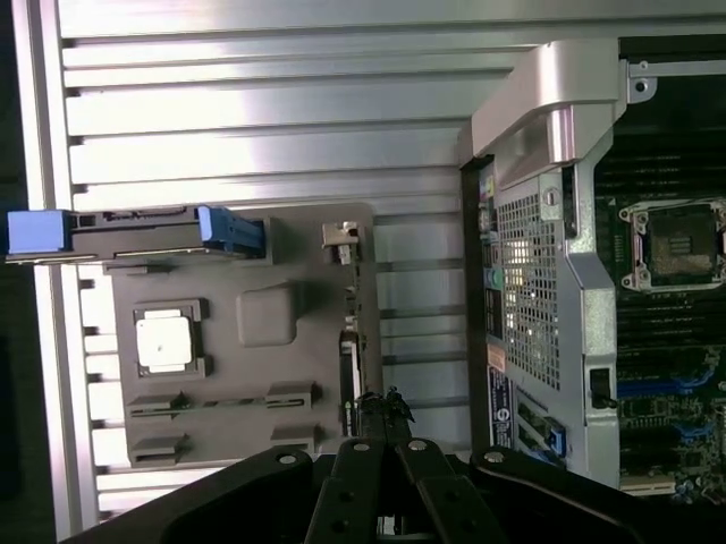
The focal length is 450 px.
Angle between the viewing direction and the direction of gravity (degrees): 2
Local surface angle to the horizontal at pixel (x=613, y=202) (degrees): 2
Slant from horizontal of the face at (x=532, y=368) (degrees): 90
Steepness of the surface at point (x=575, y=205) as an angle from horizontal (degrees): 13
